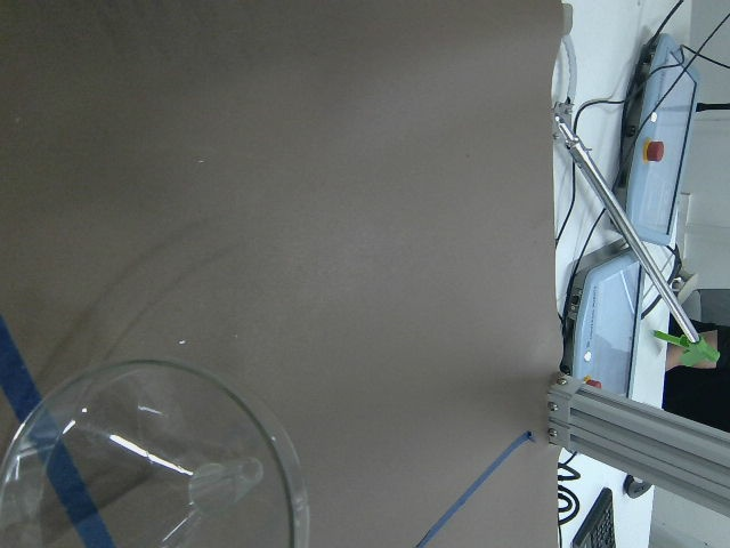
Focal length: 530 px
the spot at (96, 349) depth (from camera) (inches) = 8.3
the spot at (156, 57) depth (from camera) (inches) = 8.2
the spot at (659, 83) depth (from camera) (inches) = 29.5
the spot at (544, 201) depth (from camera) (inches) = 17.3
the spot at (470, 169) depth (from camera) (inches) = 14.3
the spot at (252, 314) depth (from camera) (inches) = 10.3
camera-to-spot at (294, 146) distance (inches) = 10.3
